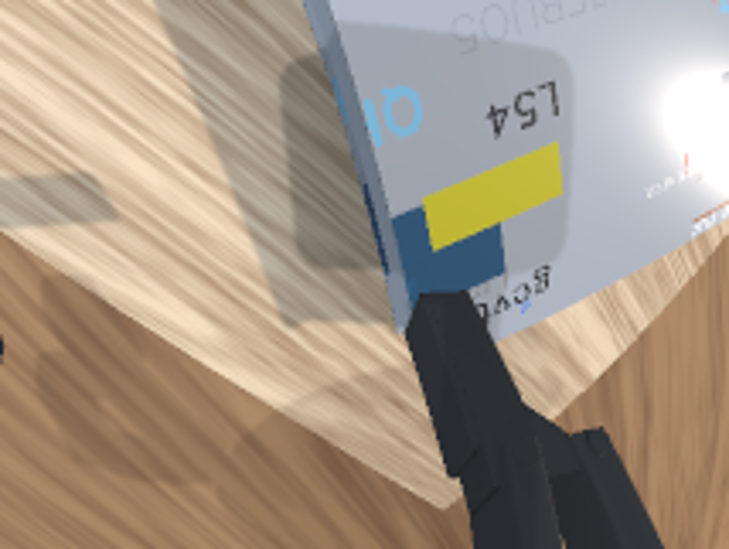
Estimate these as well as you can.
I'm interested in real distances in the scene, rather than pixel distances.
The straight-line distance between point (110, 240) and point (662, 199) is 14.3 cm.
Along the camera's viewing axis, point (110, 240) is 13.0 cm out.
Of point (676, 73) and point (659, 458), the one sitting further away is point (659, 458).
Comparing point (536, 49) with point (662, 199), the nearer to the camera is point (536, 49).
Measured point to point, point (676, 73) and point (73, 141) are 14.5 cm apart.
